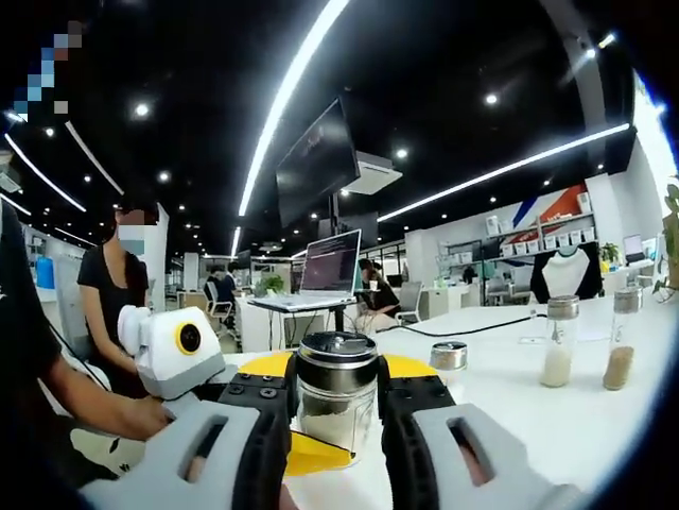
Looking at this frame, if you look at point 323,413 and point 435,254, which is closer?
point 323,413

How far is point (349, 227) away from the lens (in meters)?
2.104

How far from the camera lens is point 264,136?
2125 millimetres

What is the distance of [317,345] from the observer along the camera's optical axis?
106 mm

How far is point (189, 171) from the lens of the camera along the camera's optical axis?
319.1 cm

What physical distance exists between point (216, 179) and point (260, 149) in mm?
1820

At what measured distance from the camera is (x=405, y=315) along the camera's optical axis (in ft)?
7.541

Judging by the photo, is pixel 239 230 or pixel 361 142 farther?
pixel 239 230

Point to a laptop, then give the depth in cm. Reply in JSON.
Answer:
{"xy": [329, 266], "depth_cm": 86.2}

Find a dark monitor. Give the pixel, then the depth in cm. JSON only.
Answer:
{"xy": [316, 159], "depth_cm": 81.3}

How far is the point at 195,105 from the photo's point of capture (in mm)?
1871

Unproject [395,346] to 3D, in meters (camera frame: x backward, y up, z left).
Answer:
(-0.523, -0.235, -0.147)

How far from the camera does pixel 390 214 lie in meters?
5.040

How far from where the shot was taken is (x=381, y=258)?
6.179 m

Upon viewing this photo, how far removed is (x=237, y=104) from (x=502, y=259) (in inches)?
220.41

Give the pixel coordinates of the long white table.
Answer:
[594,425]

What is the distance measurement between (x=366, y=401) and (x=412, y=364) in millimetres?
31

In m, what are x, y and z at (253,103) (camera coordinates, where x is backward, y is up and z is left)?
(-2.084, 1.793, 1.002)

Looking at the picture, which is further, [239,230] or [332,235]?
[239,230]

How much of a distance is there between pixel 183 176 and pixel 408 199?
4819 mm
